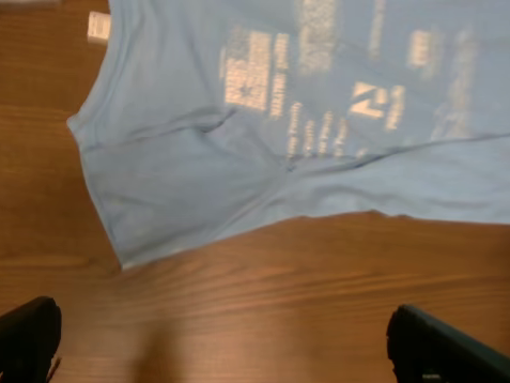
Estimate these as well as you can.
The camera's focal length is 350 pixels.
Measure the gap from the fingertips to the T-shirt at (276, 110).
It measures 344 mm.
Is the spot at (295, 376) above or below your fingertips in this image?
The spot at (295, 376) appears below the fingertips in the image.
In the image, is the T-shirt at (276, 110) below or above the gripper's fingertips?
The T-shirt at (276, 110) appears above the gripper's fingertips in the image.
